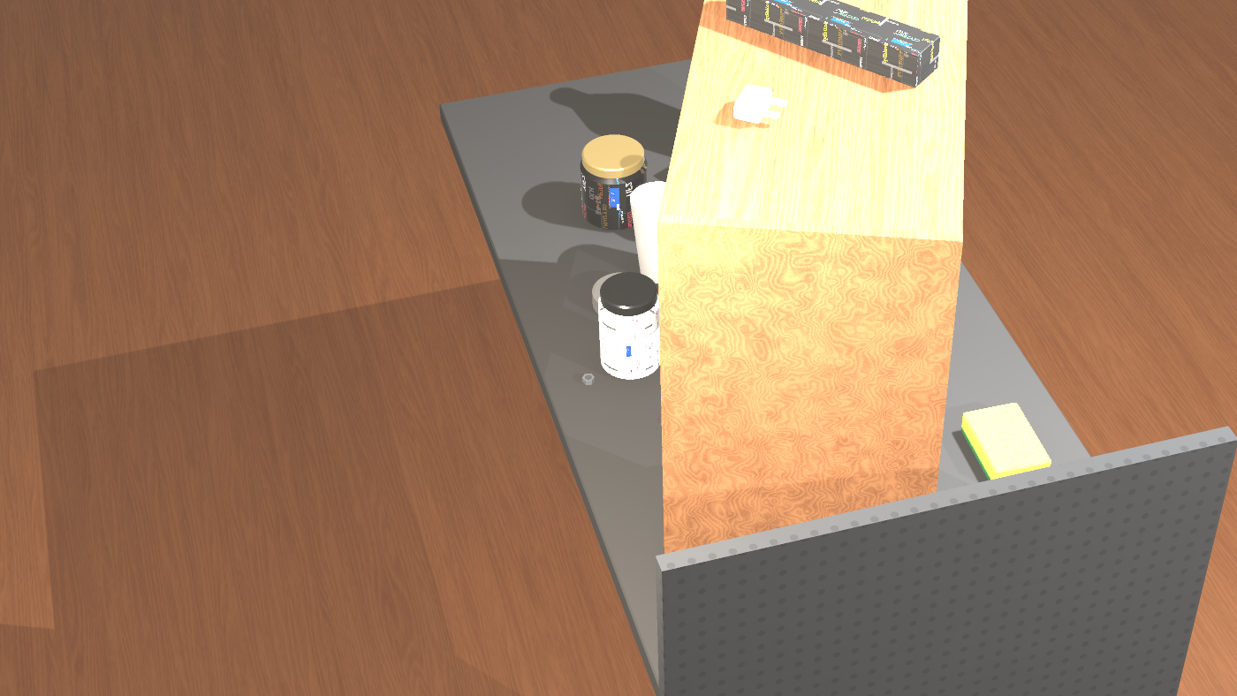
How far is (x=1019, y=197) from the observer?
13.281 feet

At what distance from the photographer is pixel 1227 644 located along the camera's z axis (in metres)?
3.15

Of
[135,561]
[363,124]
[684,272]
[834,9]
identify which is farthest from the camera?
[363,124]

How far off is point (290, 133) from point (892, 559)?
8.831ft

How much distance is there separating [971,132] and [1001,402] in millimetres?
2025

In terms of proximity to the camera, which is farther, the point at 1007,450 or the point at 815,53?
the point at 1007,450

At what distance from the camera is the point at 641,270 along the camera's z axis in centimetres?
247.6

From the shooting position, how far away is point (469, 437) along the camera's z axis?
3563 mm

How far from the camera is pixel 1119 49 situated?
4446 millimetres

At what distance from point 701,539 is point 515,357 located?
1674mm

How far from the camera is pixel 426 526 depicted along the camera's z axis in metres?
3.40

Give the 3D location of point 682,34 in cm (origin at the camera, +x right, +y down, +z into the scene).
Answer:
(14.6, -71.6, 454.8)

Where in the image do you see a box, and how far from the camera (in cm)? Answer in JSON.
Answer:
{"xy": [845, 34], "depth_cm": 198.4}

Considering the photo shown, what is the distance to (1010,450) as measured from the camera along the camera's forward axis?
218.9cm

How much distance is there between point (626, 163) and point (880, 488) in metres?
0.67

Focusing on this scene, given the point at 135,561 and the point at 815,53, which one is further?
the point at 135,561

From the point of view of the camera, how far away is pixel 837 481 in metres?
2.00

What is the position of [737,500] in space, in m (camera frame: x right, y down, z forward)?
(0.122, 0.156, 2.037)
